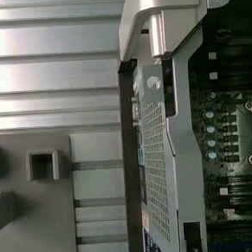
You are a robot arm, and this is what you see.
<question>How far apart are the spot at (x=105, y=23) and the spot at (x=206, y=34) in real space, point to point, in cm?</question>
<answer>11.3</answer>
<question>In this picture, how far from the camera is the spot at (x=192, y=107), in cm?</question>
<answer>36.3</answer>
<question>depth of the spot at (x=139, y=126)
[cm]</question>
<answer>33.8</answer>
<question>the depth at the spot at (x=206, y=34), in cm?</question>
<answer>33.3</answer>
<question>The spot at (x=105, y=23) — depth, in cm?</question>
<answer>38.3</answer>
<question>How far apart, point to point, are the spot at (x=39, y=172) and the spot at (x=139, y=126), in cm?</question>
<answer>11.1</answer>
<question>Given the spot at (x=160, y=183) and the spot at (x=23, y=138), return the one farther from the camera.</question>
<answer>spot at (x=23, y=138)</answer>
